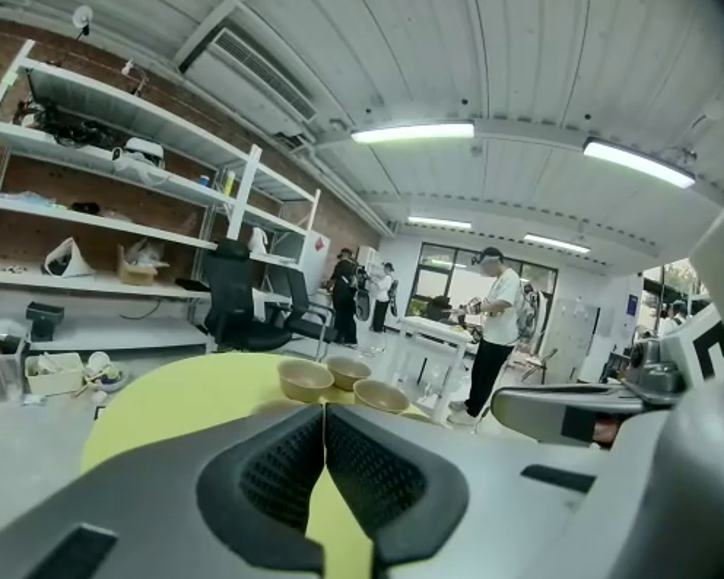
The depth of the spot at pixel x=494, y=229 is 4.892 m.
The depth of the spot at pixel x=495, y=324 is 1.876 m.
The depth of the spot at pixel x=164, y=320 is 1.685 m.
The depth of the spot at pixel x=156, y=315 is 1.666 m.
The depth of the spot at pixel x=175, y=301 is 1.843 m.
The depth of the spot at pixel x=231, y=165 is 1.841 m.
